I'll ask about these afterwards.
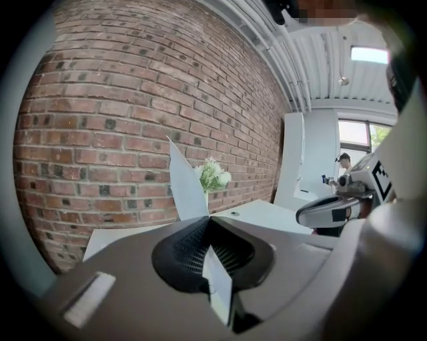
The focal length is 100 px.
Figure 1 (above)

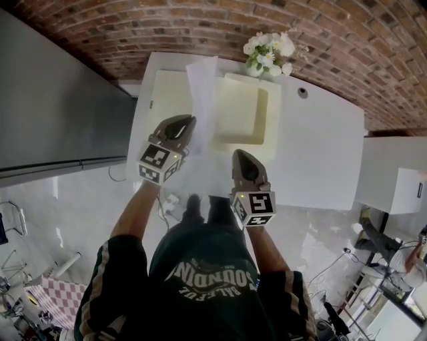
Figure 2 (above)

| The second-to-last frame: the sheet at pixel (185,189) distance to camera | 129 mm |
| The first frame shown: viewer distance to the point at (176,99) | 364 mm |
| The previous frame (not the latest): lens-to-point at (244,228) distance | 75 mm |
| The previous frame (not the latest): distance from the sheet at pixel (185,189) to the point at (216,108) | 518 mm |
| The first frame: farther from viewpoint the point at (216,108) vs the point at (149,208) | the point at (216,108) |
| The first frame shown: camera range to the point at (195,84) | 401 mm |
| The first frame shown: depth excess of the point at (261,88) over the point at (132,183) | 480 mm |
